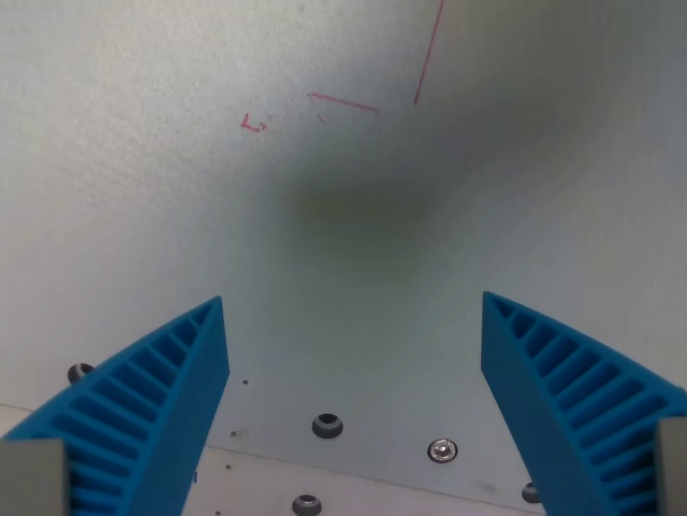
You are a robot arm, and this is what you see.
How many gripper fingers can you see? Two
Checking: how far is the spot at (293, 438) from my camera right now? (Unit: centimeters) 38.4
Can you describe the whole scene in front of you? My two blue ribbed fingers are open over a pale grey surface, with nothing between them to grasp. A few thin red lines are drawn near the top, and dark round holes and a shiny metal fitting sit along the bottom. A soft dark shadow falls across the middle of the surface.
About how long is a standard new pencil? About 19 cm
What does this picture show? It shows a pale, slightly shiny flat surface with a few red marks and some round holes, seen between two blue ribbed gripper fingers.
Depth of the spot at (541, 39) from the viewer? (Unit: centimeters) 28.9
